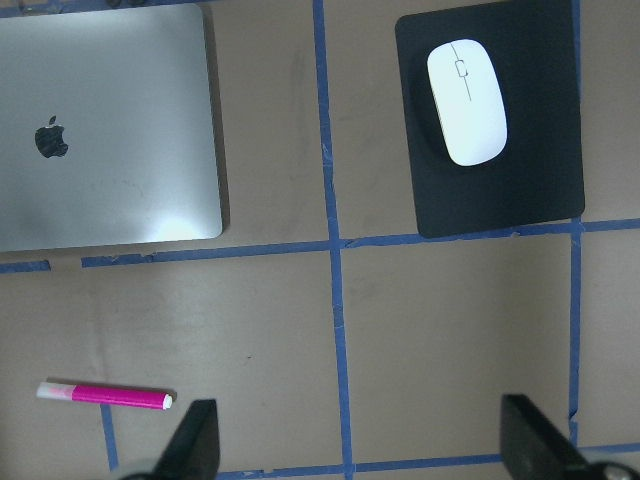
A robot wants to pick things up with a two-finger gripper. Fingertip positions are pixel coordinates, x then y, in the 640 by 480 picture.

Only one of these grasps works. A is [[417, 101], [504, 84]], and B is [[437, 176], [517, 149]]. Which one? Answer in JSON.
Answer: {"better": "A", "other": "slips"}

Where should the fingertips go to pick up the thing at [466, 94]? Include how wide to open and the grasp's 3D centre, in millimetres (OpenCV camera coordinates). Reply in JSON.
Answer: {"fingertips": [[422, 116], [504, 92]], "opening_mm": 80, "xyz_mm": [128, -123, 431]}

